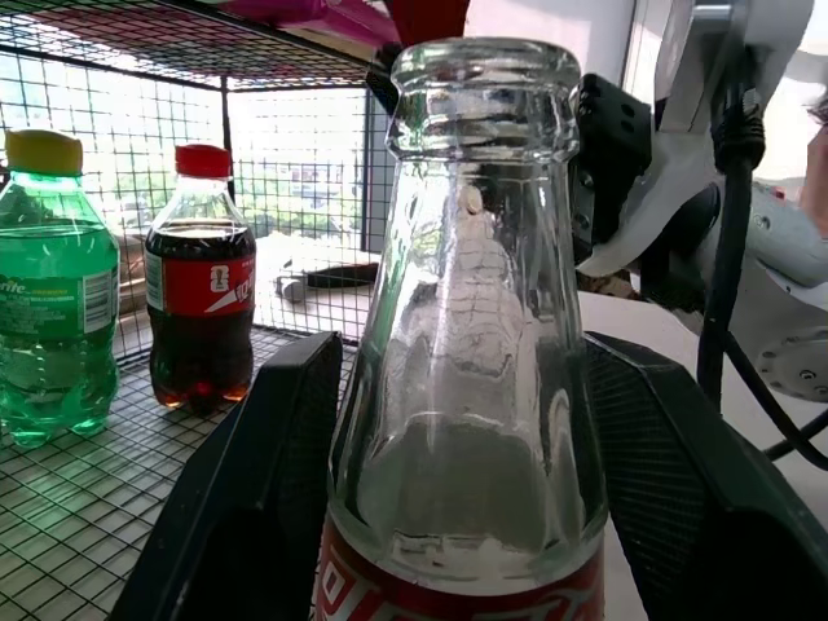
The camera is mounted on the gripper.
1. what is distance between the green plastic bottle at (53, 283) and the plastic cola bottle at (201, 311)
7.4 cm
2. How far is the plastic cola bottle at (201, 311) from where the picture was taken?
29.6 cm
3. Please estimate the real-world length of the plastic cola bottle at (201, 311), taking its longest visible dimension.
16.3 cm
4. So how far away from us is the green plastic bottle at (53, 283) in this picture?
24.6 cm
